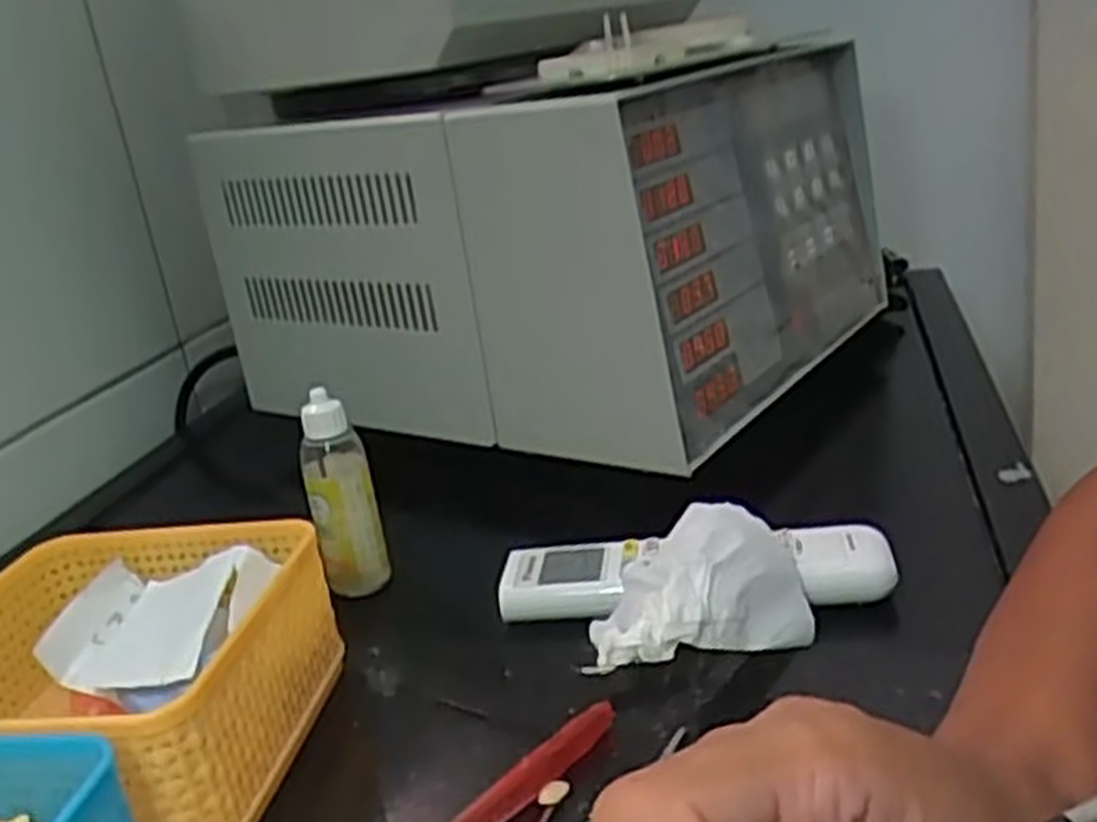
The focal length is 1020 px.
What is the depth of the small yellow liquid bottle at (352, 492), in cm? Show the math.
Opposite edges: (316, 386), (365, 597)
Real size ≈ 10.9 cm
Apparent size = sqrt((365 - 316)^2 + (597 - 386)^2) = 217 px
Distance from the camera = focal length * real size / apparent size = 1020 * 10.9 / 217 = 51.2 cm
